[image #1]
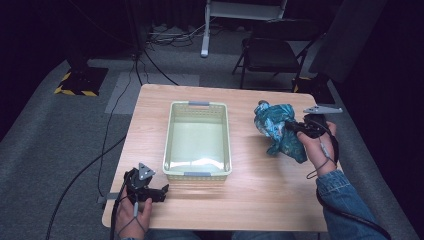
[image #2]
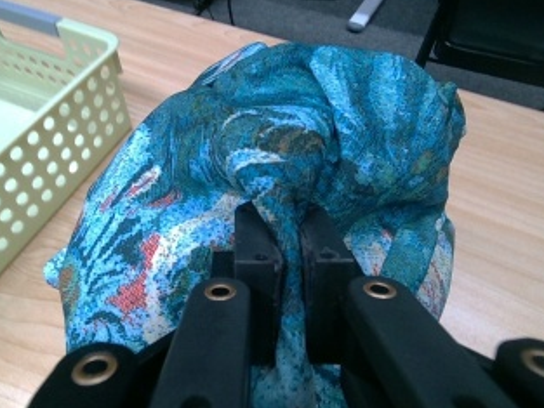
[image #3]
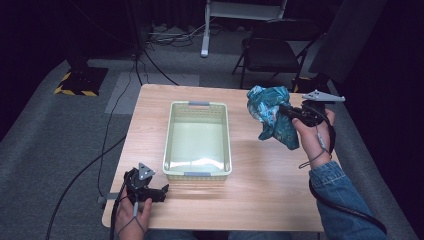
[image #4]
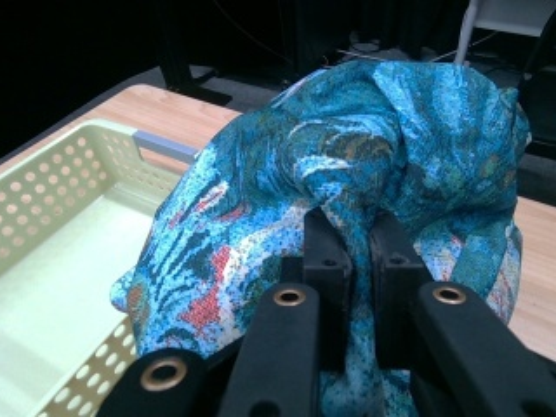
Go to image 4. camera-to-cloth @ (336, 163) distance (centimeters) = 9.1
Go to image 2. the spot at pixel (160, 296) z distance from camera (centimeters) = 8.6
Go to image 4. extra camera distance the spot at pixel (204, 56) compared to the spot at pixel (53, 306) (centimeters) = 154.4
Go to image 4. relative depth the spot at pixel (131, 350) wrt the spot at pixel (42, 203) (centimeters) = -12.1
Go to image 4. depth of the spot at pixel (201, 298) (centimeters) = 9.4
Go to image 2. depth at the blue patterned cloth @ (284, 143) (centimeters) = 9.0
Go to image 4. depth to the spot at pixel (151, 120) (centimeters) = 56.1
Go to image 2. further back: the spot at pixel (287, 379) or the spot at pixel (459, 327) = spot at pixel (459, 327)
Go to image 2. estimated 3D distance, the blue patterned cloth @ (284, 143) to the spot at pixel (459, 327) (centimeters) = 22.0
